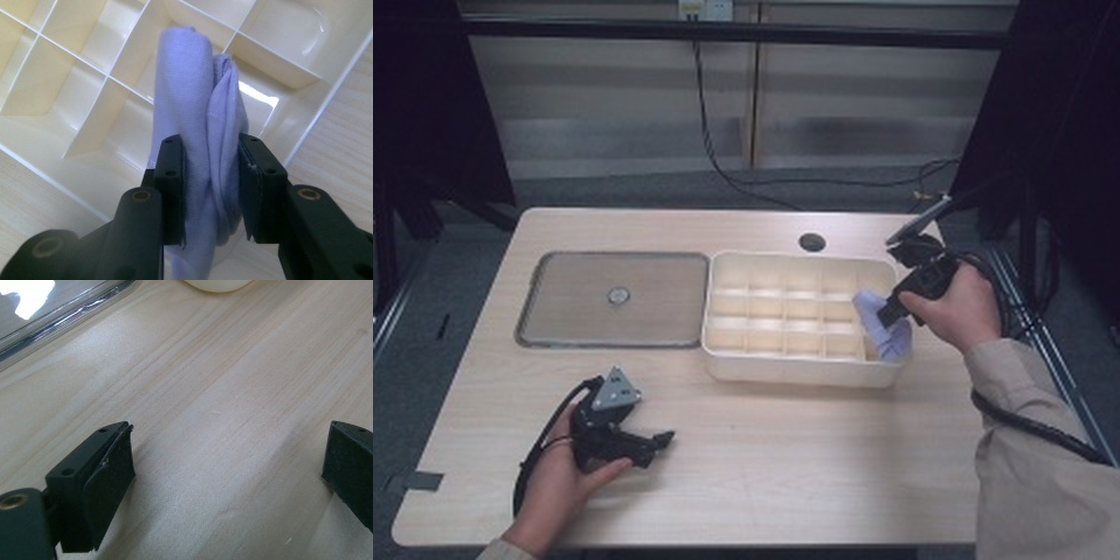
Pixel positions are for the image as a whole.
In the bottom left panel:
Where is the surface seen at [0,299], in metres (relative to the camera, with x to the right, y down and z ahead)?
(-0.113, -0.074, 0.162)

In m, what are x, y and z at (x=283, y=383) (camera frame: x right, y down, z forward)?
(0.049, -0.018, 0.123)

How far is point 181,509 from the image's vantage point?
0.098 meters

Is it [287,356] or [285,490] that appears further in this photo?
[287,356]

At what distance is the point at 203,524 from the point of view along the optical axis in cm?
9.5

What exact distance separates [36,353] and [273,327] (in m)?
0.131

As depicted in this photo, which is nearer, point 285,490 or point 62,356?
point 285,490

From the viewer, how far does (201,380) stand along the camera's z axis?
0.415 ft

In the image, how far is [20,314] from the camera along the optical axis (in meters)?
0.155

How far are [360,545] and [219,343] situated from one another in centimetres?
11.1

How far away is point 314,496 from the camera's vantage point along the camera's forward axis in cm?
9.7

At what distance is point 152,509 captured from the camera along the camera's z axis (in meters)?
0.099

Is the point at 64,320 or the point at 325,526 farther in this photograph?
the point at 64,320

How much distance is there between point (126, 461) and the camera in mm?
88

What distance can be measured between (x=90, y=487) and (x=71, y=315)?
0.125 m

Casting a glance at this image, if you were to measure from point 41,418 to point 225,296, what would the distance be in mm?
124

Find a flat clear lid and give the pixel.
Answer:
[27, 321]

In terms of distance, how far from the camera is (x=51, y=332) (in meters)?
0.146
